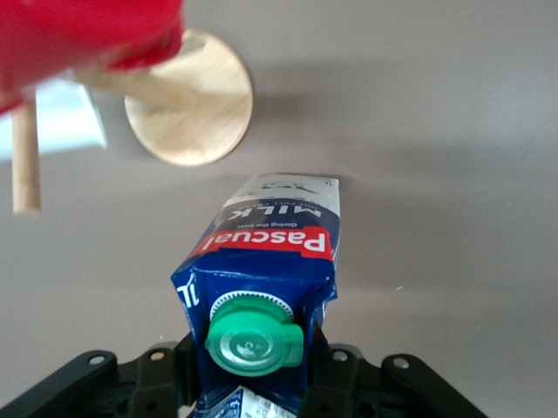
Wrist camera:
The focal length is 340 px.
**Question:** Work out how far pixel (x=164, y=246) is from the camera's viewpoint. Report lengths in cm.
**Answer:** approx. 36.9 centimeters

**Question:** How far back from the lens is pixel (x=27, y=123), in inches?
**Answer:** approx. 4.8 inches

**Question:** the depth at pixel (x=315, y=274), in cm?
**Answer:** approx. 12.1 centimeters

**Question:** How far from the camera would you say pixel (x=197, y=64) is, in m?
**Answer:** approx. 0.315 meters

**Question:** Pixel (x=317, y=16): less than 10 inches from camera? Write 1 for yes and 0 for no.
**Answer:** 0

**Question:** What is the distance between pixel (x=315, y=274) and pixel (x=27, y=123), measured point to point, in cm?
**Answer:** approx. 11.7 centimeters

